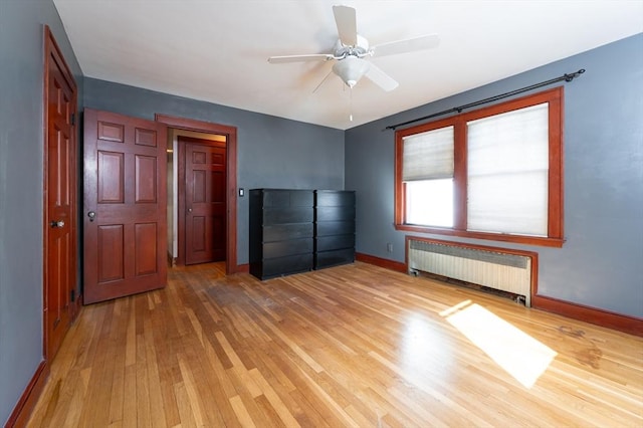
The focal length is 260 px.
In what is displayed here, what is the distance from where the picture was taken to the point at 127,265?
2959 mm

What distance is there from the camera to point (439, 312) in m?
2.59

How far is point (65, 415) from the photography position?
1.32 metres

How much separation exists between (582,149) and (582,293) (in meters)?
1.36

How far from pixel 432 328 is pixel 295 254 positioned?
7.21 feet

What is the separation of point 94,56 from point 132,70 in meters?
0.32

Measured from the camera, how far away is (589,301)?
2.39 meters

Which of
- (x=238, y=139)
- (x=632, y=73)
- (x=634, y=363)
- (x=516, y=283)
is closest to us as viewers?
(x=634, y=363)

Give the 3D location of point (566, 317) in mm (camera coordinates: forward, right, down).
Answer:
(2484, 2339, 994)

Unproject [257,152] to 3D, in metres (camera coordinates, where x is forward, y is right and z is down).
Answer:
(4.12, -1.01, -0.98)

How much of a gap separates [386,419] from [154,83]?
390 cm

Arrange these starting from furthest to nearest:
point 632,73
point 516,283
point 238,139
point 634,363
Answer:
point 238,139 > point 516,283 > point 632,73 > point 634,363

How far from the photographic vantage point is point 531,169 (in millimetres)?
2762

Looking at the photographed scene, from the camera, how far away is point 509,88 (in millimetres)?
2887

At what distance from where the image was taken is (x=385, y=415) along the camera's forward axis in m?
1.34

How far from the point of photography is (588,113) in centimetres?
239

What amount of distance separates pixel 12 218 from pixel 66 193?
1.24 metres

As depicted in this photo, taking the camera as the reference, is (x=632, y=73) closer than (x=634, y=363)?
No

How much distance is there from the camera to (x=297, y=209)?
3963mm

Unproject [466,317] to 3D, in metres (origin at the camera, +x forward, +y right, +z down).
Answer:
(2.49, 1.39, 1.00)

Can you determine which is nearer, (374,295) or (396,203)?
(374,295)

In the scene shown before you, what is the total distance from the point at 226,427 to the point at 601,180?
343cm

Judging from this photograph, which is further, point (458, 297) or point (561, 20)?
point (458, 297)
